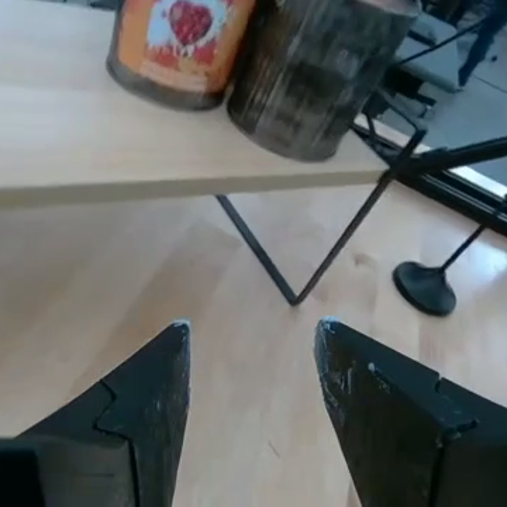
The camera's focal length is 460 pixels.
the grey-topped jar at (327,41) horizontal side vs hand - Right
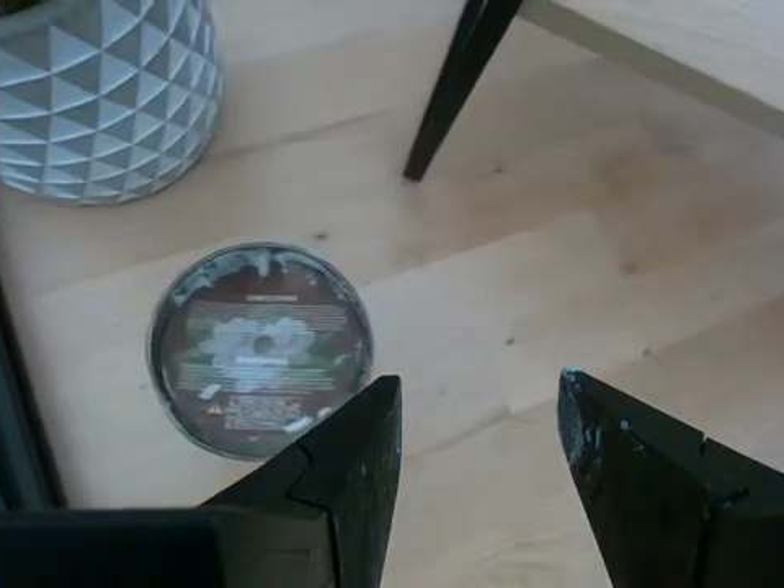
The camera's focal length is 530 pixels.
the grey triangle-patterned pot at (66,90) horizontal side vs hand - Left
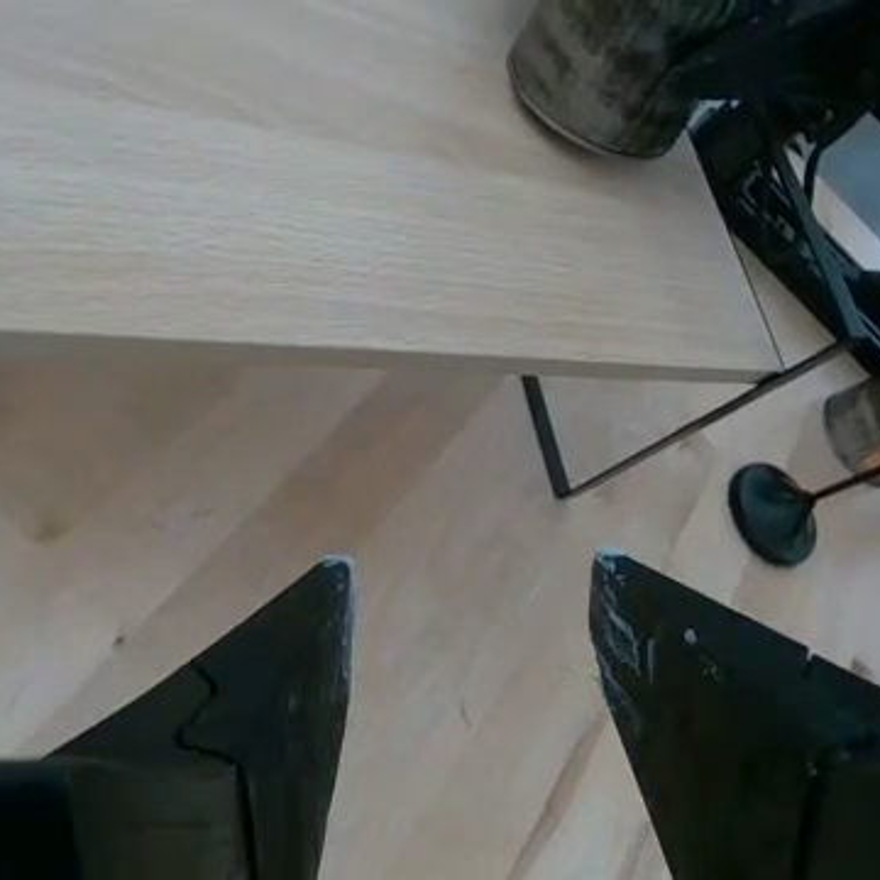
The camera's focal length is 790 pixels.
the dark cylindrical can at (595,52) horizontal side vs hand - Right
